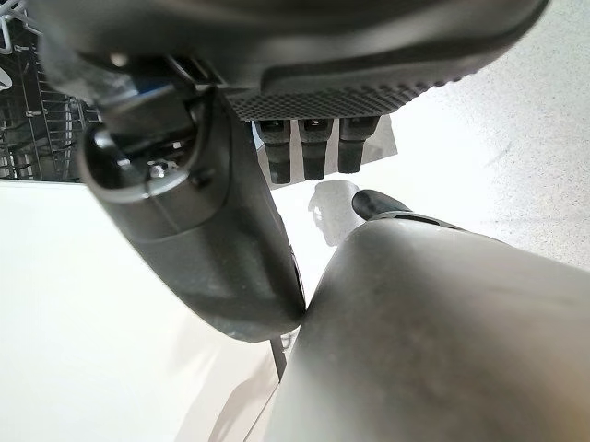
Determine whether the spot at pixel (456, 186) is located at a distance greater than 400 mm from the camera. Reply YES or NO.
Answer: YES
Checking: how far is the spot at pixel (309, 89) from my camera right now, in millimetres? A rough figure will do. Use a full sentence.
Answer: The camera is separated from the spot at pixel (309, 89) by 66 mm.
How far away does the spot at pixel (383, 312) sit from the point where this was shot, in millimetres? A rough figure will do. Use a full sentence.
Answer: From where the picture was taken, the spot at pixel (383, 312) is about 66 mm away.
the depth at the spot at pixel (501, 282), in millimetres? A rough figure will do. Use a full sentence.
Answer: From where the picture was taken, the spot at pixel (501, 282) is about 66 mm away.
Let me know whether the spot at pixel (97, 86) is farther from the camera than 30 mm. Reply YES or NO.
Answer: YES
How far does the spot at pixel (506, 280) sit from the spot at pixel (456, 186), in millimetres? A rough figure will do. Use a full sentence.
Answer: distance from the spot at pixel (456, 186) to the spot at pixel (506, 280) is roughly 647 mm
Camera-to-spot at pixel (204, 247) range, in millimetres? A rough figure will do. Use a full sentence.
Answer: Along the camera's viewing axis, the spot at pixel (204, 247) is 62 mm out.
